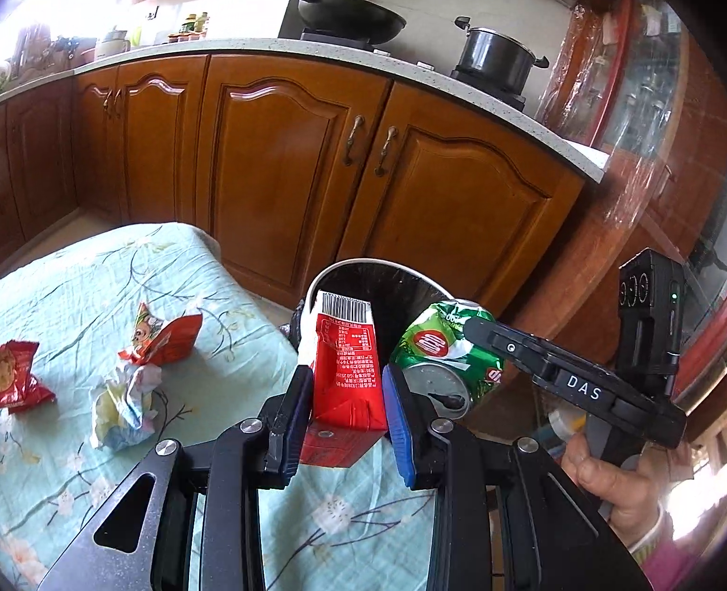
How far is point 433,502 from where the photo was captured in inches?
7.30

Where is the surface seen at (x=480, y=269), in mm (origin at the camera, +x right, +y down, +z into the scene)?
(272, -59, 633)

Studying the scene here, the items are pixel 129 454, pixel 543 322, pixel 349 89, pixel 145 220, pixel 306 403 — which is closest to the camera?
pixel 306 403

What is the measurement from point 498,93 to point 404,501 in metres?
0.819

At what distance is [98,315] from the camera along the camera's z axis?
201 millimetres

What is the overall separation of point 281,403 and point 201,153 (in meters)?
0.768

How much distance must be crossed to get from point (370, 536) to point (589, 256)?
0.632 metres

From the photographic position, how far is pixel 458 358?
0.714ft

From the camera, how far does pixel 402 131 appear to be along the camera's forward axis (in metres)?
0.497

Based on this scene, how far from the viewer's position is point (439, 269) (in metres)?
0.662

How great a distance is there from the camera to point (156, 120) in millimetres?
559

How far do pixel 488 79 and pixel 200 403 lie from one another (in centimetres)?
84.8

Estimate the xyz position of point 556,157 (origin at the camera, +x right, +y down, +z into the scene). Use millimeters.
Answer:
(386, -270, 432)

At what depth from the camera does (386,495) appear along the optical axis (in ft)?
0.598

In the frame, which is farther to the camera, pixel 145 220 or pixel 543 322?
pixel 145 220

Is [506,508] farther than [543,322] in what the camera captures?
No

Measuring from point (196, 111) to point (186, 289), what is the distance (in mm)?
579

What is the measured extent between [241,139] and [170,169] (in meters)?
0.286

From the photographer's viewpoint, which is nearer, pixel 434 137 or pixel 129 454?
pixel 129 454

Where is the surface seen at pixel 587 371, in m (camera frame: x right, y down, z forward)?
(0.122, 0.040, 0.119)

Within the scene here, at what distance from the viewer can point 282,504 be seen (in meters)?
0.154

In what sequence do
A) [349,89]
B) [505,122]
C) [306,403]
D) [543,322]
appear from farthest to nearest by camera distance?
[543,322]
[349,89]
[505,122]
[306,403]

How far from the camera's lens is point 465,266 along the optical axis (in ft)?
2.100
